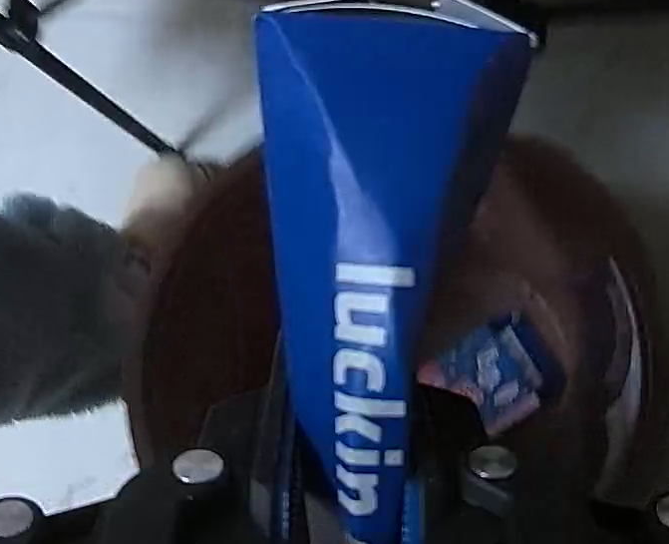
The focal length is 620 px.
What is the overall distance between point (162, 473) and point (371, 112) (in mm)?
56

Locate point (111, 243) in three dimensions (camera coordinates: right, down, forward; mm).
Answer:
(-184, -21, 482)

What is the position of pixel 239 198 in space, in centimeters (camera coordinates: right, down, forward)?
(-4.9, -3.8, 31.6)

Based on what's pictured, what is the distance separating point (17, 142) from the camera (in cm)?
83.3

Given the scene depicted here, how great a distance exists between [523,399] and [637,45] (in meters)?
0.414

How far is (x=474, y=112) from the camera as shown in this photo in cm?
7.6

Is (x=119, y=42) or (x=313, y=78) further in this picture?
(x=119, y=42)

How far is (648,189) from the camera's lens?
1.807 ft

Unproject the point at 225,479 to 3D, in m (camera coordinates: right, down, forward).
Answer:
(-0.015, 0.028, 0.079)

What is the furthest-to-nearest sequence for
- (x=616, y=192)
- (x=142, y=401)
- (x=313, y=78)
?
(x=616, y=192) → (x=142, y=401) → (x=313, y=78)

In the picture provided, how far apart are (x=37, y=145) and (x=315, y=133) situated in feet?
2.868

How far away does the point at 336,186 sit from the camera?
7.4 cm

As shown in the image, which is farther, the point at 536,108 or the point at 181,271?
the point at 536,108

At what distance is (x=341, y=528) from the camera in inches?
3.47

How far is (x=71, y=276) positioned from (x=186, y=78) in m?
0.407

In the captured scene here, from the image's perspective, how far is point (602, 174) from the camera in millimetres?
568

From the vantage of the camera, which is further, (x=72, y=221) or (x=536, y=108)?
(x=536, y=108)

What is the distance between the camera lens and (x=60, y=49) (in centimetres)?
84.4

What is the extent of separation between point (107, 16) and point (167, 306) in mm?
694

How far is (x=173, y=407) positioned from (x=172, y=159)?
41.1 cm

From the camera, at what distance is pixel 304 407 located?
3.47 inches

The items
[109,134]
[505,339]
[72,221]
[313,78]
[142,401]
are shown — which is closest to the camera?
[313,78]

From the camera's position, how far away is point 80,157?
2.566ft
